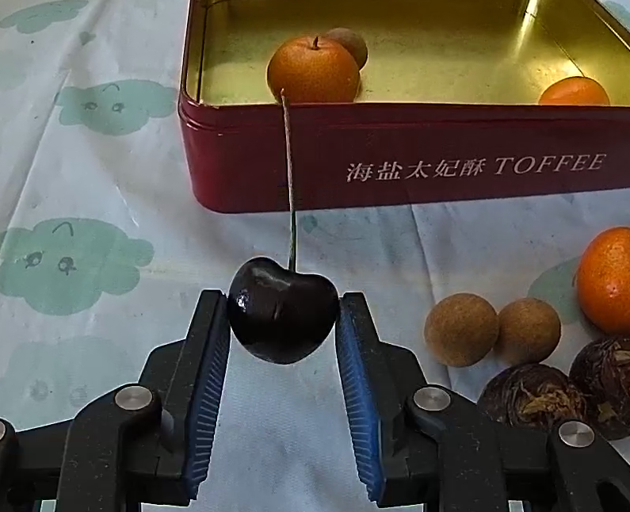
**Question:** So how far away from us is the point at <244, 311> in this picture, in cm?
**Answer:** 11.7

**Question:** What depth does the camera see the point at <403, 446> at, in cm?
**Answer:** 7.5

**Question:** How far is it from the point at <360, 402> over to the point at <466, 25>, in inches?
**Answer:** 11.1

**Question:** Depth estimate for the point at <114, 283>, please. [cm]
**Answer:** 16.8

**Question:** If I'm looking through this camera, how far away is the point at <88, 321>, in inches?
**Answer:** 6.2

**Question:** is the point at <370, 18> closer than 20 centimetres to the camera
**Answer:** no

